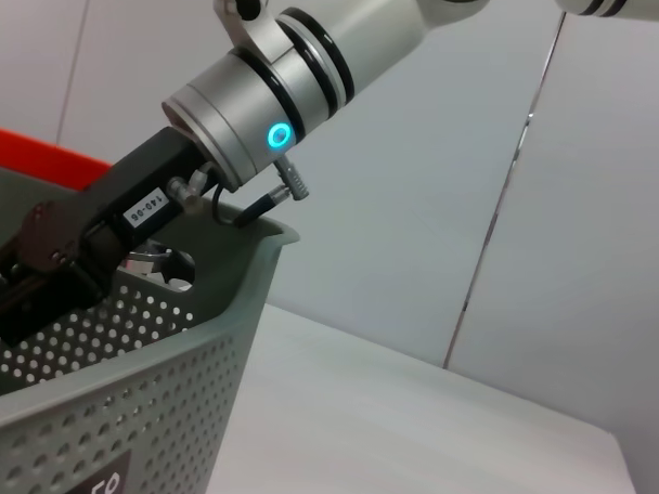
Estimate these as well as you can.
At what distance from the camera does point column 70, row 411 appear? 20.8cm
How far do you reckon point column 70, row 411 is from point column 545, row 274? 74.2cm
Need to know if point column 641, row 209 is further from the camera than point column 383, row 403. Write 1 for yes and 0 for no. 1
Quick one: depth of point column 495, row 226? 87.0cm
Give me the depth of point column 86, row 158. 43.5cm
I need the actual distance from point column 641, row 209 to point column 242, row 300, not the on-screen one. 66.8cm
Depth to point column 242, row 300, please. 31.1cm
Any idea how far point column 383, row 403 is from point column 495, row 226? 30.3cm
